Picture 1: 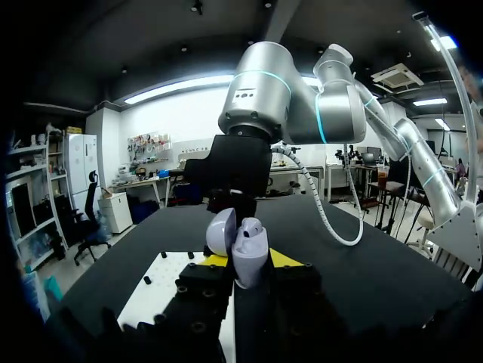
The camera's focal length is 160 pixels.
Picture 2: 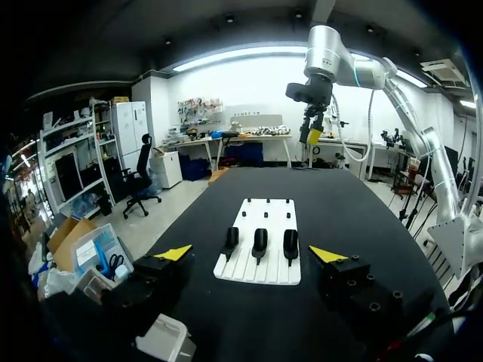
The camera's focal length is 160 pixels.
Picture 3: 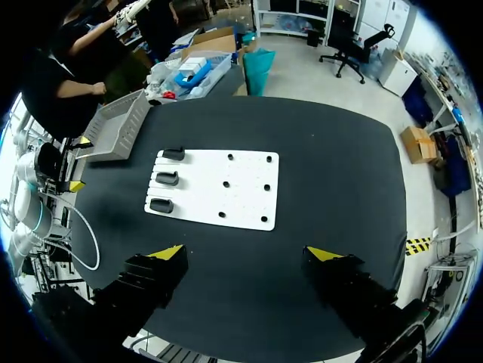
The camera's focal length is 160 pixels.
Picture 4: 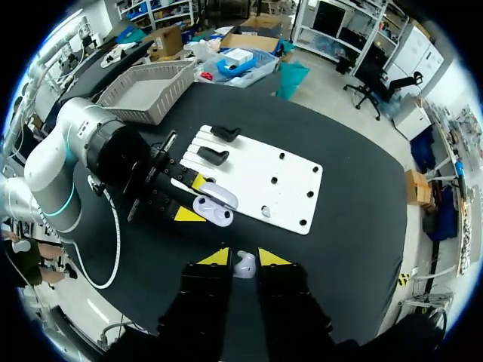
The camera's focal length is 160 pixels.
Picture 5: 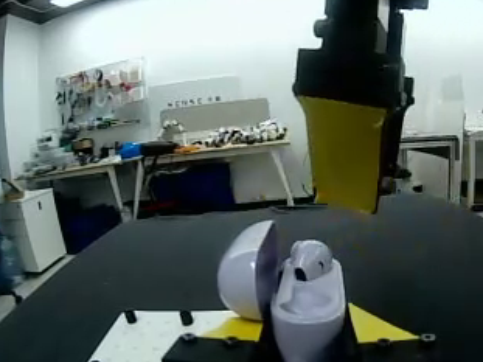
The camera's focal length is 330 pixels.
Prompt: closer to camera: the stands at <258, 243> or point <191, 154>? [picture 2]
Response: stands at <258, 243>

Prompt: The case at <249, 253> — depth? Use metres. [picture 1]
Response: 0.10

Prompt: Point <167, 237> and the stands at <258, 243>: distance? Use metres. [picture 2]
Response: 0.25

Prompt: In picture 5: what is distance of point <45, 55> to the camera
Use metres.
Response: 3.23

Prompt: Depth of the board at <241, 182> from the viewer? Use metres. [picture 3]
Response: 0.32

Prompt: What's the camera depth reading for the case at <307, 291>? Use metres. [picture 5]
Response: 0.10

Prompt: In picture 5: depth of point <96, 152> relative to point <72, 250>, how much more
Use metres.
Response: 0.56

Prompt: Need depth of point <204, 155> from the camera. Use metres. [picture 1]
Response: 2.89

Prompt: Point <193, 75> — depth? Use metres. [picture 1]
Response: 2.18

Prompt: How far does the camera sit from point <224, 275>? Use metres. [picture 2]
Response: 0.26

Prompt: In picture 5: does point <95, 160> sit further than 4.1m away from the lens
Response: no

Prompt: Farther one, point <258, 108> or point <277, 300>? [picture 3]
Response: point <258, 108>

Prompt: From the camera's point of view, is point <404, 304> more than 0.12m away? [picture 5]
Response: yes

